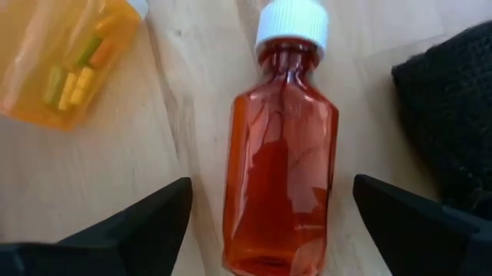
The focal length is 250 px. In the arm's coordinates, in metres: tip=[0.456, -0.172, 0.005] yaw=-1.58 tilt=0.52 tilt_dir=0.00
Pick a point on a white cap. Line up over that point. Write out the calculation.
White cap: pixel (293, 18)
Spot straight below the gripper: (270, 183)
Error right in the image ≈ 0.006 m
Error up in the image ≈ 0.057 m
Image right, in the arm's axes = (cos(yaw), sin(yaw)) = (cos(-1.58), sin(-1.58)) = (-0.009, -1.000)
Image up, in the arm's axes = (-sin(yaw), cos(yaw)) = (1.000, -0.009)
Move = error right × image right + error up × image up = 0.006 × (-0.009, -1.000) + 0.057 × (1.000, -0.009) = (0.057, -0.007) m
Goal = tip + move = (0.456, -0.172) + (0.057, -0.007) = (0.513, -0.179) m
Distance to move = √(0.057² + (-0.007)²) = 0.057 m
Already lined up (within 0.02 m)? 0.057 ≥ 0.02, so no
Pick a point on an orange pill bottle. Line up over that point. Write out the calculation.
Orange pill bottle: pixel (284, 113)
Spot straight below the gripper: (270, 183)
Error right in the image ≈ 0.003 m
Error up in the image ≈ 0.023 m
Image right, in the arm's axes = (cos(yaw), sin(yaw)) = (cos(-1.58), sin(-1.58)) = (-0.009, -1.000)
Image up, in the arm's axes = (-sin(yaw), cos(yaw)) = (1.000, -0.009)
Move = error right × image right + error up × image up = 0.003 × (-0.009, -1.000) + 0.023 × (1.000, -0.009) = (0.023, -0.003) m
Goal = tip + move = (0.456, -0.172) + (0.023, -0.003) = (0.479, -0.175) m
Distance to move = √(0.023² + (-0.003)²) = 0.023 m
Already lined up (within 0.02 m)? 0.023 ≥ 0.02, so no
